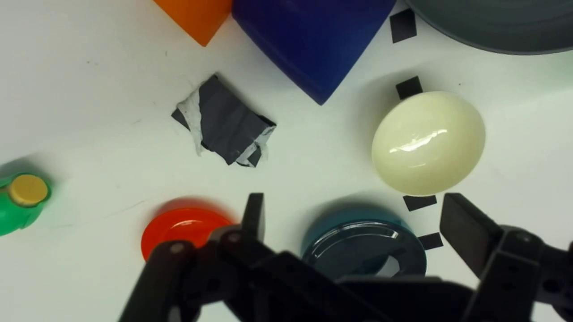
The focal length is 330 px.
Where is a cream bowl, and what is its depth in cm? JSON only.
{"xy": [429, 143], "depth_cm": 25.8}
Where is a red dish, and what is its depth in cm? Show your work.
Location: (186, 230)
Edges: (141, 240), (227, 217)
Apparent size = √((227 − 141)² + (240 − 217)²) = 89 px
True size ≈ 8.3 cm
Depth = focal length × true size / apparent size = 330 × 8.3 / 89 = 30.8 cm
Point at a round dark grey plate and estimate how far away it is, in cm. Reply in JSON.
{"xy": [506, 31], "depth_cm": 22.3}
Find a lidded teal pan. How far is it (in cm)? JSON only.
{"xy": [367, 250], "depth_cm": 28.7}
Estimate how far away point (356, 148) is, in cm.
27.8
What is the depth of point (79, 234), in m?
0.315
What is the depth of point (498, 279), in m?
0.087
